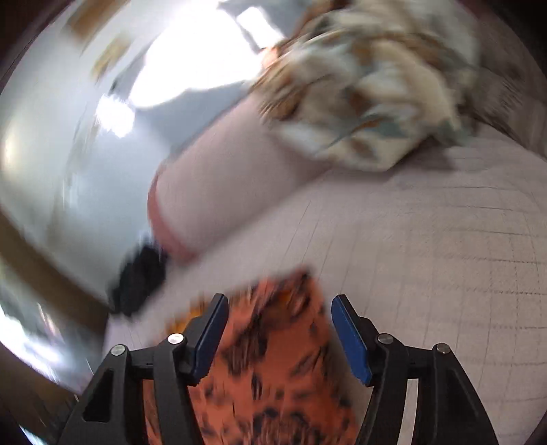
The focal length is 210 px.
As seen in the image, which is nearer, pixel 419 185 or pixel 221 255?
pixel 419 185

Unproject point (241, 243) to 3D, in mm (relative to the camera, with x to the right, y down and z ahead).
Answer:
(-70, 7, 429)

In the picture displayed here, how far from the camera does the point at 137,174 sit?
56.8cm

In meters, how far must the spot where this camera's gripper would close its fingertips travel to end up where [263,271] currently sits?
0.222

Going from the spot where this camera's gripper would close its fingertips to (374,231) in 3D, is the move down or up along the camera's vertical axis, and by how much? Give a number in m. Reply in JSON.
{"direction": "up", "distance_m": 0.047}

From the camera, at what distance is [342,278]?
259 millimetres

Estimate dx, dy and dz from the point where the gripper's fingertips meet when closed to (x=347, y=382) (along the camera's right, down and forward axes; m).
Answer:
(0.072, 0.108, 0.043)

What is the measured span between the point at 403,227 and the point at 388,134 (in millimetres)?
127

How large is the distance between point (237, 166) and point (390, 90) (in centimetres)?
29.8

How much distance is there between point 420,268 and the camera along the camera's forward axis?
20.2 centimetres

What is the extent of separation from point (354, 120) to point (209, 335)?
300mm

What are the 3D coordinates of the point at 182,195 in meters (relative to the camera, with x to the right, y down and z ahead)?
(-0.198, -0.092, 0.412)

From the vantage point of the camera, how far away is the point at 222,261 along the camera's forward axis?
42.9 centimetres

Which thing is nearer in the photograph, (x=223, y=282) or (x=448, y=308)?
(x=448, y=308)

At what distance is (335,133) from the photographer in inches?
10.87

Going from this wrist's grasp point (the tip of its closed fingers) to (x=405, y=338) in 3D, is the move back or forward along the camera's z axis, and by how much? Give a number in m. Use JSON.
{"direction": "forward", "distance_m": 0.040}

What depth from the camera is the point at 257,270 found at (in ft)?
1.181

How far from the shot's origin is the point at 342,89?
221 millimetres

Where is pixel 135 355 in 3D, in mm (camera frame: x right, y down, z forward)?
(-56, 46, 62)

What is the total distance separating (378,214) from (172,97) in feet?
1.564

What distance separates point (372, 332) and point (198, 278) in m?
0.427

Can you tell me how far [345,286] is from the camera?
0.815 ft

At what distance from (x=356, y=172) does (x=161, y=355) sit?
0.393m

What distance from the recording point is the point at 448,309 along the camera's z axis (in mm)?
155

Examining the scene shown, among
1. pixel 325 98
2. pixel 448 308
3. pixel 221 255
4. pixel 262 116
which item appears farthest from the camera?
pixel 221 255

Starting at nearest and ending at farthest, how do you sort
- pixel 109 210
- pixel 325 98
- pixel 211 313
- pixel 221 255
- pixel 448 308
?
pixel 211 313, pixel 448 308, pixel 325 98, pixel 221 255, pixel 109 210
